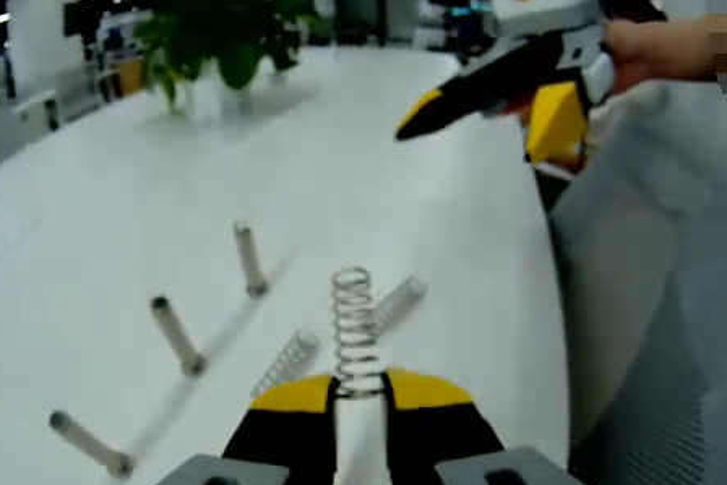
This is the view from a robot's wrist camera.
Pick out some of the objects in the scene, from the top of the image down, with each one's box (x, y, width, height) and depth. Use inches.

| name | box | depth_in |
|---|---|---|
| metal bolt | [234, 222, 34, 75] | 9.3 |
| metal bolt | [151, 297, 55, 79] | 7.0 |

